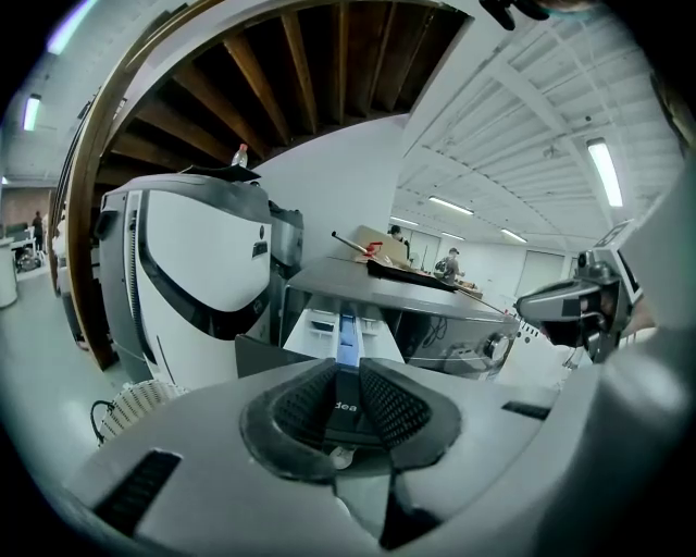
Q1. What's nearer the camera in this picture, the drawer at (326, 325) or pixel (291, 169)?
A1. drawer at (326, 325)

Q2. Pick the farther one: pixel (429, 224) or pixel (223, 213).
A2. pixel (429, 224)

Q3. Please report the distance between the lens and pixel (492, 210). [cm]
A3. 289.1

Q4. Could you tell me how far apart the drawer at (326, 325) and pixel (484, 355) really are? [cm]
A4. 36.7

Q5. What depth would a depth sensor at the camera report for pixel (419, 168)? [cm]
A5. 237.0

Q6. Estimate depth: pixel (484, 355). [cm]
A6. 29.7

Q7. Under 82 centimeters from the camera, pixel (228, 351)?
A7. yes

